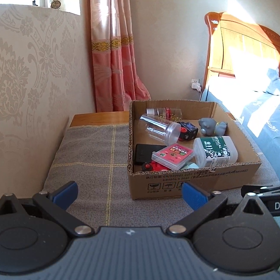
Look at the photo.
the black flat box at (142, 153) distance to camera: 13.0 inches.
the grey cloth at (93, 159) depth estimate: 13.5 inches.
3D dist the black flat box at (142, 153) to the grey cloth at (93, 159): 4.4 inches.
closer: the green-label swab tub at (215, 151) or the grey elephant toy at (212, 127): The green-label swab tub.
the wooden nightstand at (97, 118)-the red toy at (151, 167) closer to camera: The red toy.
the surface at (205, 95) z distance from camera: 52.3 inches.
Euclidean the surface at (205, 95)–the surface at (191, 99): 10.6 inches.
